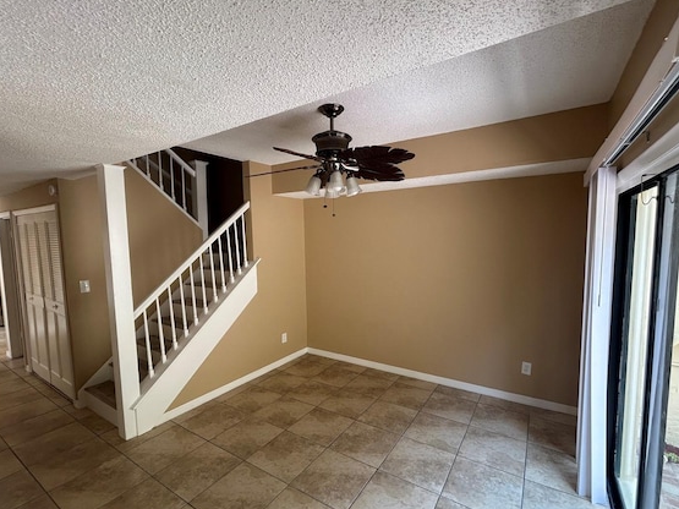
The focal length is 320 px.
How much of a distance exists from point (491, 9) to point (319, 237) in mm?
3482

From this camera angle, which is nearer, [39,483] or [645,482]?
[645,482]

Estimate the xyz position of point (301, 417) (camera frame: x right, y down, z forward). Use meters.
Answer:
(-0.34, 1.52, 2.90)

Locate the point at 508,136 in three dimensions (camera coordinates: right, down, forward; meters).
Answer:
(1.32, -0.91, 2.48)

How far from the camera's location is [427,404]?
307 cm

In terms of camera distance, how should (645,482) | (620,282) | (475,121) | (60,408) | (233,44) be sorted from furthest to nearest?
(60,408) → (475,121) → (620,282) → (645,482) → (233,44)

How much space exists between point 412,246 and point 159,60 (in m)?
2.90

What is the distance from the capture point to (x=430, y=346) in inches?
139

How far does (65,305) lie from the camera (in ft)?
10.6

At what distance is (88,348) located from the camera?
3315 millimetres

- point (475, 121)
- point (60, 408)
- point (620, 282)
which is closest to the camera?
point (620, 282)

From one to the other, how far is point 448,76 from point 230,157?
2.49 m

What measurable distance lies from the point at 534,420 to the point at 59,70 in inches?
150

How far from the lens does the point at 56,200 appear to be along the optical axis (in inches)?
125

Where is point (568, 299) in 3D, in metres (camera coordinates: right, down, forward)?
(2.06, 0.41, 2.79)

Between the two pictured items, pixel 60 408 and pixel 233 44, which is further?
pixel 60 408

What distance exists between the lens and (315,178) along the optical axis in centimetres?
225

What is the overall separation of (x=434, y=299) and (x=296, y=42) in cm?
294

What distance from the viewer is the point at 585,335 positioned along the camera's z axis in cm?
198

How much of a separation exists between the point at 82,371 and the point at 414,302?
3.53 m

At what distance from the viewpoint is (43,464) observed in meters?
2.37

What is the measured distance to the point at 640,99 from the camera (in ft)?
3.24

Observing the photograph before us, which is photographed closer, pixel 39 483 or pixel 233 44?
pixel 233 44
